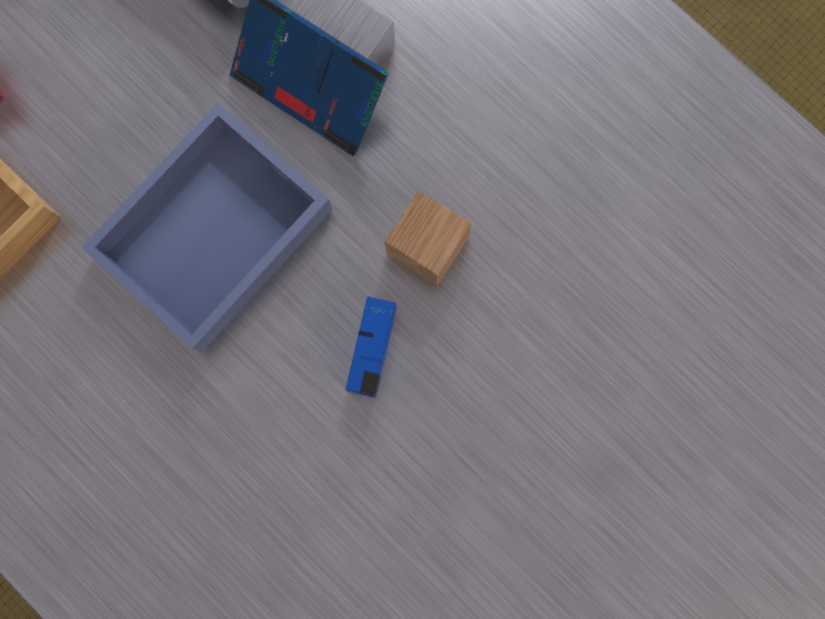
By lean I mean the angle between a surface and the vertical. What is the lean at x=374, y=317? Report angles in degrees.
90 degrees
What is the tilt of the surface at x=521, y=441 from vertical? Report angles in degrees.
90 degrees
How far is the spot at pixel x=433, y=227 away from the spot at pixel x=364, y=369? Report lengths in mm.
105 mm
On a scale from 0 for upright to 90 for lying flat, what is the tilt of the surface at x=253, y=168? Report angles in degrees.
90 degrees
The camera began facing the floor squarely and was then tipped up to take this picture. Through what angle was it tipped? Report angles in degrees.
8 degrees
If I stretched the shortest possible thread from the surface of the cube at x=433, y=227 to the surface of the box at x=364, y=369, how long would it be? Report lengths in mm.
28 mm
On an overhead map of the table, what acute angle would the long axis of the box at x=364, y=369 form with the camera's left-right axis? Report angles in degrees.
77 degrees
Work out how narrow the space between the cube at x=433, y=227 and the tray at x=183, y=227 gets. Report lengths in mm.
50 mm
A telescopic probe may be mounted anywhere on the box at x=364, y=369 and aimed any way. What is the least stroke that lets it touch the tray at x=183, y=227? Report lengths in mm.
63 mm
